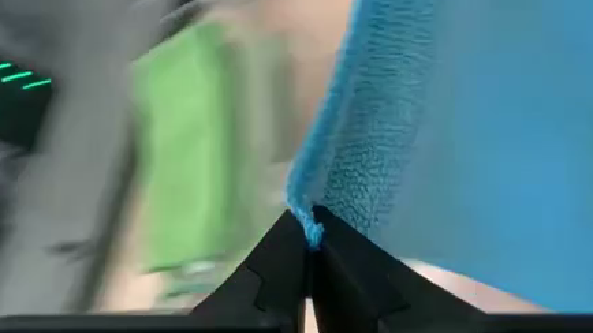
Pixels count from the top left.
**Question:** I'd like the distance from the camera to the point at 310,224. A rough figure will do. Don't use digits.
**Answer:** nine centimetres

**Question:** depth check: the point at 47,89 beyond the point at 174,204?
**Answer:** yes

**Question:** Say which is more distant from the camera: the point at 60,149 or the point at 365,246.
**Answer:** the point at 60,149

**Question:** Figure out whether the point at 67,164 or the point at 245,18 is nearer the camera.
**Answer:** the point at 245,18

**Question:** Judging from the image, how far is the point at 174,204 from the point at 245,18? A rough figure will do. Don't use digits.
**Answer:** twenty centimetres

